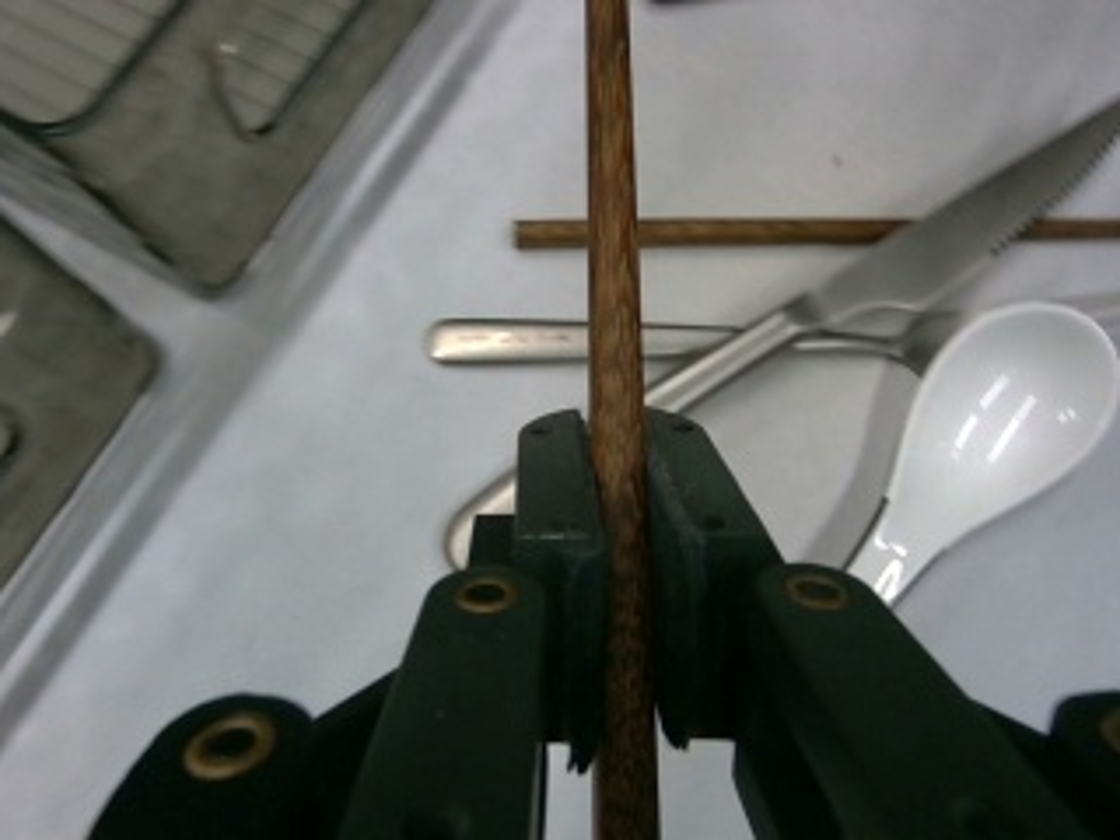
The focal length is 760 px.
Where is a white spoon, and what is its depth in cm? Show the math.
Location: (1020, 393)
Opposite edges: (918, 393), (1024, 499)
Apparent size = √((1024 − 918)² + (499 − 393)²) = 150 px
Actual size ≈ 3.6 cm
Distance = focal length × actual size ÷ apparent size = 760 × 3.6 ÷ 150 = 18.2 cm
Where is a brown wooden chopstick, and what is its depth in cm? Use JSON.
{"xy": [540, 232], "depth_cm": 21.4}
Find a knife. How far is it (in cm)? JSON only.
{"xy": [922, 264], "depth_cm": 20.1}
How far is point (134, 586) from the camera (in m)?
0.19
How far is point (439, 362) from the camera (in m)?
0.21
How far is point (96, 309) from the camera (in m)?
0.17
